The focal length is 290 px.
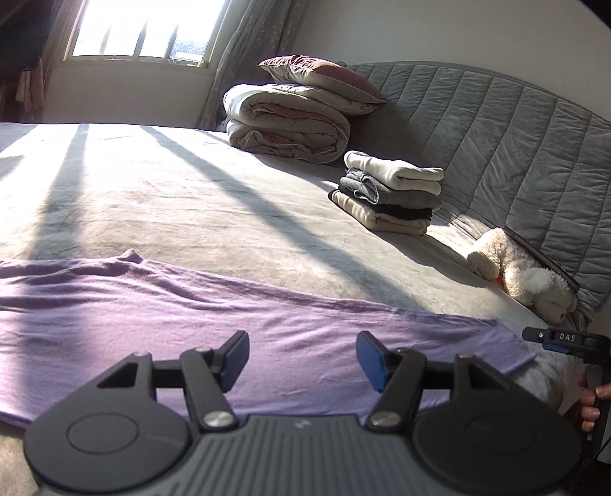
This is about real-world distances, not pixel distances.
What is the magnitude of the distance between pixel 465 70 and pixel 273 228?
3.601ft

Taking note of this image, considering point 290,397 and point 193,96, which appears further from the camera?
point 193,96

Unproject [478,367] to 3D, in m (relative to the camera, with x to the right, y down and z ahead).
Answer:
(0.059, 0.033, 0.079)

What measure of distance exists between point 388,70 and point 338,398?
151.1 centimetres

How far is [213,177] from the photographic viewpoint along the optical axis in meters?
0.581

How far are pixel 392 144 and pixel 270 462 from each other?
122.2 cm

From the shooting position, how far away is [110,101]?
165.2 cm

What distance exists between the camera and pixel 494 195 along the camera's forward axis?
714 mm

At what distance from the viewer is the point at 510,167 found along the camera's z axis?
2.215ft

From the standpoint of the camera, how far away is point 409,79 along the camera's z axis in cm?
103.3

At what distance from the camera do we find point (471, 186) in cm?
78.3

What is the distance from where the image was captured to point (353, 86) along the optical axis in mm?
1033

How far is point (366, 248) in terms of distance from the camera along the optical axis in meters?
0.461

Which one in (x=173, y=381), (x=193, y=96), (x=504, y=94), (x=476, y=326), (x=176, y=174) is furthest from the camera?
(x=193, y=96)

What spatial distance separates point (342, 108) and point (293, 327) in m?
1.174

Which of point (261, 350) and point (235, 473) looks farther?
point (261, 350)

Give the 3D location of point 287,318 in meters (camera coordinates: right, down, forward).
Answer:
(-0.012, 0.042, 0.244)

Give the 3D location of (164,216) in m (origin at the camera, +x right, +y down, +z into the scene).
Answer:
(-0.188, -0.071, 0.354)

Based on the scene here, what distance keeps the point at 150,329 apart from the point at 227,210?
0.285 meters

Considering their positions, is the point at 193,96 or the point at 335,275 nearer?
the point at 335,275

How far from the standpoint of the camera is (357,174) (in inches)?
22.46

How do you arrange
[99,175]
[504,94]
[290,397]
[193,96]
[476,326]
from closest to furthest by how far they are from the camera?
1. [290,397]
2. [476,326]
3. [99,175]
4. [504,94]
5. [193,96]

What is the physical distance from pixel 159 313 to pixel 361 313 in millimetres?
189
